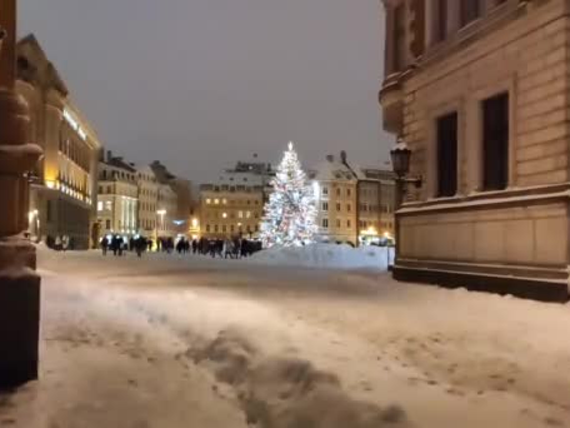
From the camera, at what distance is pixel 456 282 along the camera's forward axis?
1868 cm

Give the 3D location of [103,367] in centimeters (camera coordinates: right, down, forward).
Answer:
(-196, 165, 765)

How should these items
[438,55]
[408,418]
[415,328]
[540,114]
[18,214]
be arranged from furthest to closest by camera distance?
1. [438,55]
2. [540,114]
3. [415,328]
4. [18,214]
5. [408,418]

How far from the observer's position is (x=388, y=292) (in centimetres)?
1838

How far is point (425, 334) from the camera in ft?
34.4

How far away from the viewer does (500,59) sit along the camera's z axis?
17494 mm

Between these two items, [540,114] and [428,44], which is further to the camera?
[428,44]

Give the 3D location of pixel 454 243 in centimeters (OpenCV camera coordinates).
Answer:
(452, 78, 1918)

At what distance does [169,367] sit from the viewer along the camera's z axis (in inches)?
314

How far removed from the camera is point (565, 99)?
49.7 feet

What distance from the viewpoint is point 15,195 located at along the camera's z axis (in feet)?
21.9

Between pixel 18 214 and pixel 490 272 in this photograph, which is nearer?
pixel 18 214

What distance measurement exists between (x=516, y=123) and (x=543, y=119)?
39.0 inches

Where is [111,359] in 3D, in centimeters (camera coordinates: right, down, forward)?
(-198, 166, 811)

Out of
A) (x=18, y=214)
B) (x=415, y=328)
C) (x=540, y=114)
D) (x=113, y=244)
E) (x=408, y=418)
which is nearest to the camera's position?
(x=408, y=418)

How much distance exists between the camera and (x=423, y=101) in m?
21.8

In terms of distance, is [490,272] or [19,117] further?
[490,272]

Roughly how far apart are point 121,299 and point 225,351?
6.70m

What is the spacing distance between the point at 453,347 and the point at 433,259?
440 inches

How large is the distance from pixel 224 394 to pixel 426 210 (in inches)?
584

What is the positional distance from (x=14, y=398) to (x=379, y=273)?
22224mm

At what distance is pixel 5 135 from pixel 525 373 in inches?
232

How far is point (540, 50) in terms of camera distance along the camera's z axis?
52.4ft
